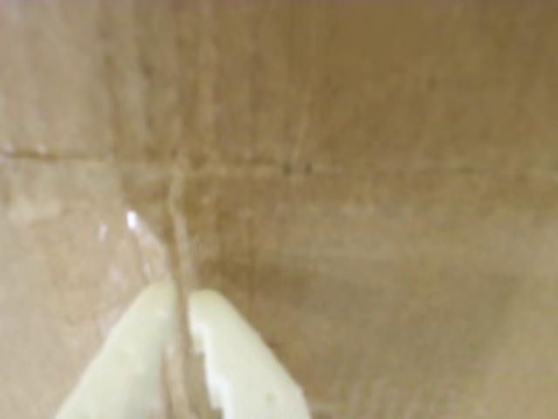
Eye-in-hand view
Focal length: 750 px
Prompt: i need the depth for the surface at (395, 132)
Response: around 96 mm

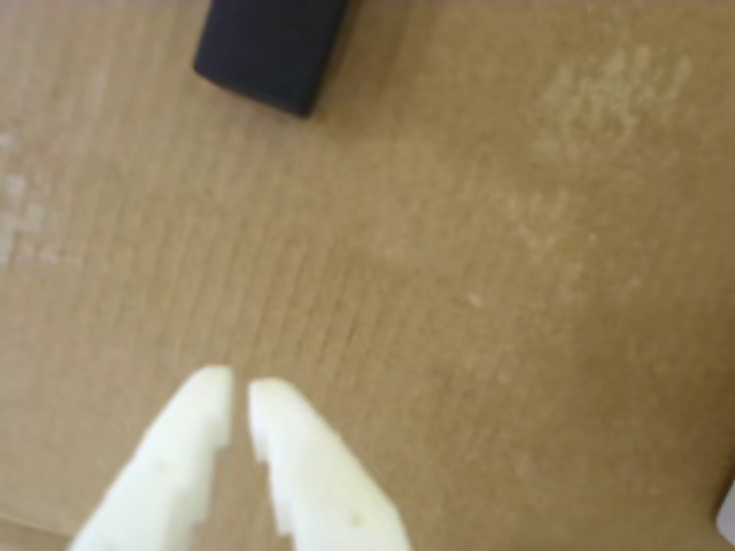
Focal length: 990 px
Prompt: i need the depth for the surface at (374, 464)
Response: around 213 mm

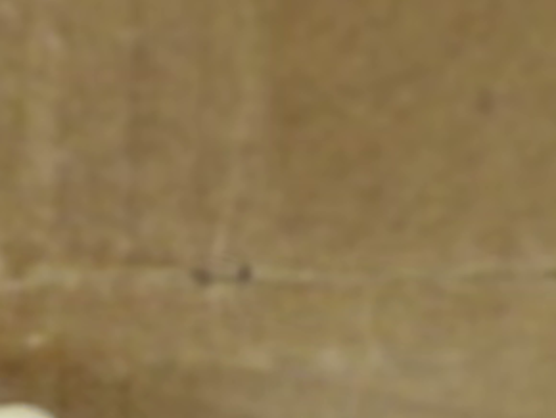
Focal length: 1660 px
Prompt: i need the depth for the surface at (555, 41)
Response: around 101 mm

